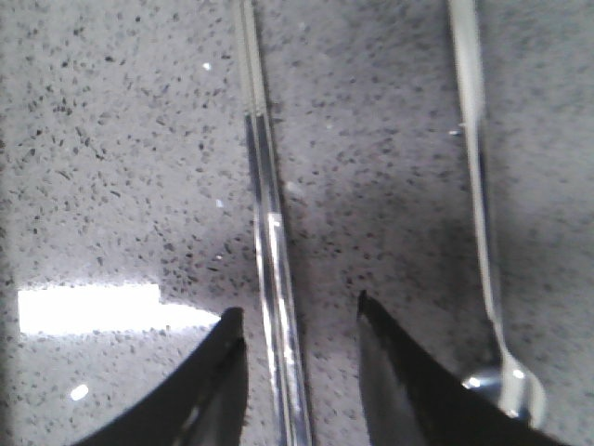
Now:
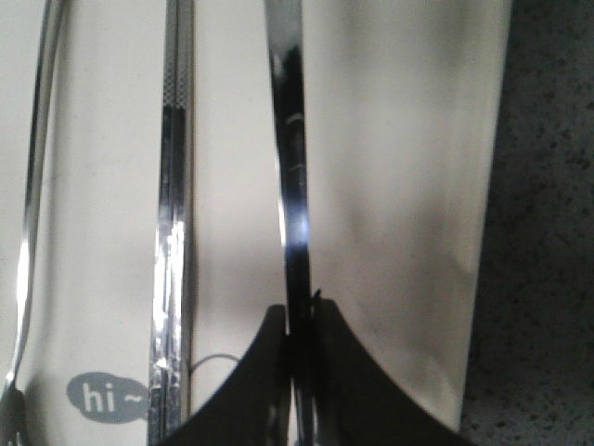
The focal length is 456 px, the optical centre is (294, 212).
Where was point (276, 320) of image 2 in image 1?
on the gripper
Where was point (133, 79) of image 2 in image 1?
out of view
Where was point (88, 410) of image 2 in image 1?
out of view
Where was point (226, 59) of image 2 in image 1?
out of view
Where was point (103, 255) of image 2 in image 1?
out of view
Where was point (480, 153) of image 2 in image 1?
out of view
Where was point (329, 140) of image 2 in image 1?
out of view
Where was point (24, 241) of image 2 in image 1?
out of view
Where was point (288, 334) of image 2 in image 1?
on the gripper
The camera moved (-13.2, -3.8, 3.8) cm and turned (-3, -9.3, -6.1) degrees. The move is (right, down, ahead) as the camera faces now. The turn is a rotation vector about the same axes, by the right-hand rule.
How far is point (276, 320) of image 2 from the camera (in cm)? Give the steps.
Match in image 1: it moves with the camera, so can't triangulate
Depth by eye ≈ 10.3 cm
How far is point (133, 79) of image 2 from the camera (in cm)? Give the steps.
Match in image 1: out of view, so can't triangulate
Depth by eye ≈ 14.7 cm
